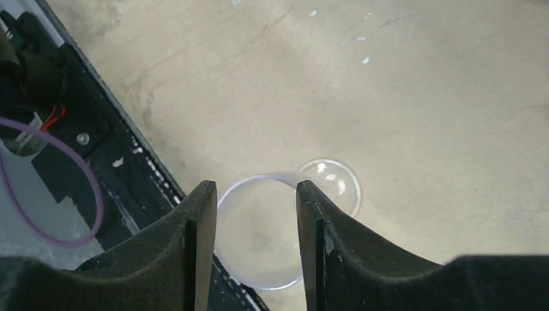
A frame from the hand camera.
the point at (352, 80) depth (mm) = 381
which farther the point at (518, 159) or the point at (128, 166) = point at (128, 166)
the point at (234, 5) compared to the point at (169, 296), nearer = point at (169, 296)
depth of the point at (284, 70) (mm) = 399
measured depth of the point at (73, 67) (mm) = 458
